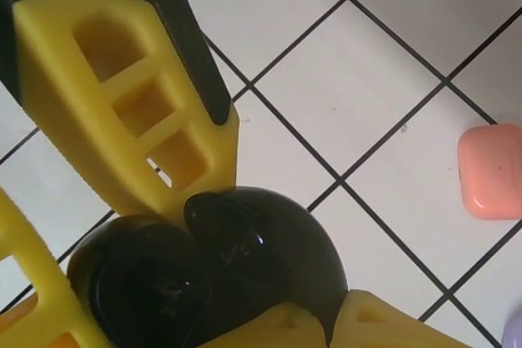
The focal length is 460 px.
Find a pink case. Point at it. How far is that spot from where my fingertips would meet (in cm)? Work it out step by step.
Where the fingertips would meet: at (328, 322), depth ≈ 9.3 cm
Pink case: at (494, 152), depth ≈ 27.8 cm
Forward = object depth − fingertip depth = 27.8 − 9.3 = 18.5 cm
Right of the fingertips ≈ 10.6 cm
Down from the fingertips ≈ -3.6 cm
Straight-line distance = √(forward² + right² + down²) = √(18.5² + 10.6² + (-3.6)²) = 21.6 cm
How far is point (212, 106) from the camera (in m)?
0.089
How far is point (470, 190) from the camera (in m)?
0.278
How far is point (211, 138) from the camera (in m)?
0.089
